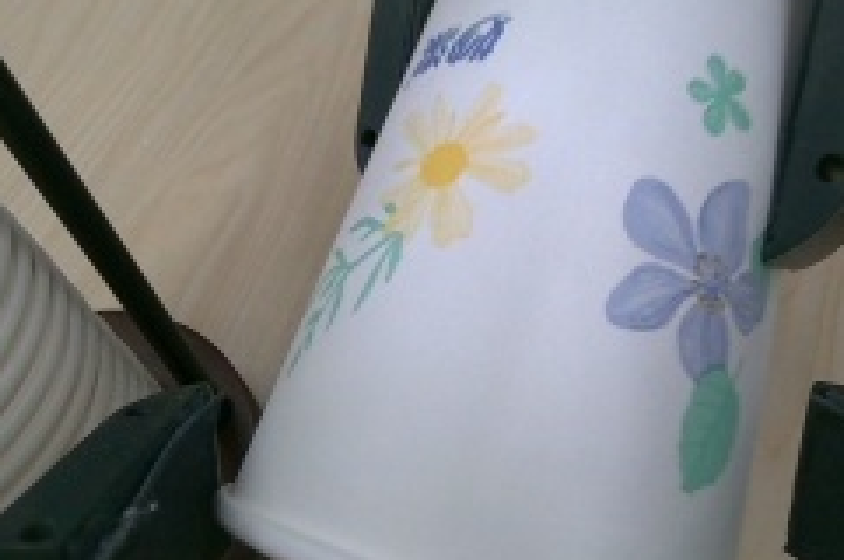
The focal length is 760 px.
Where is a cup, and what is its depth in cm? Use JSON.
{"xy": [530, 341], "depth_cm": 7.4}
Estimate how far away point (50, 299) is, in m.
0.13
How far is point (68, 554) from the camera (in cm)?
6.0
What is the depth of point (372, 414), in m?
0.07
